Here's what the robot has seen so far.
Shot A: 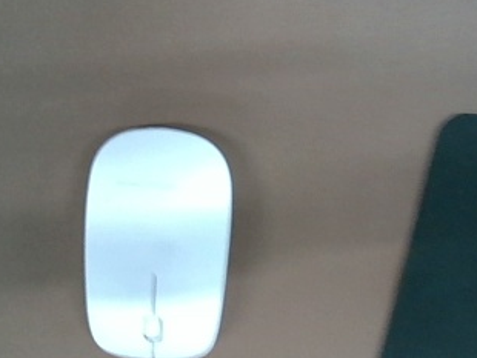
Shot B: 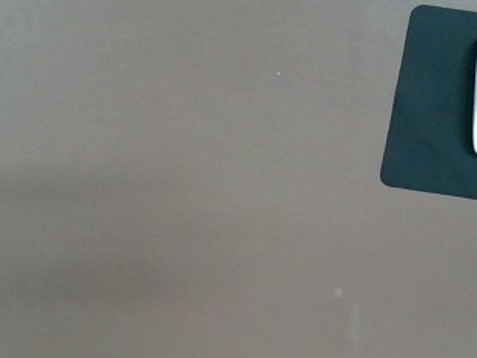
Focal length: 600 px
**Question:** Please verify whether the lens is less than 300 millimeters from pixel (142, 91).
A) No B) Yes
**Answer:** A

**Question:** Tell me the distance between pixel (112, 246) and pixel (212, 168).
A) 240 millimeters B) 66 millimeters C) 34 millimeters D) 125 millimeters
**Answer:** D

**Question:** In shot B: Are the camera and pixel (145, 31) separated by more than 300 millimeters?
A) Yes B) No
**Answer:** A

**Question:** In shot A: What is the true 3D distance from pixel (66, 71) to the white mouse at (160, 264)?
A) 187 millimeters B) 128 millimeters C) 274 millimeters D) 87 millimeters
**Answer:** D

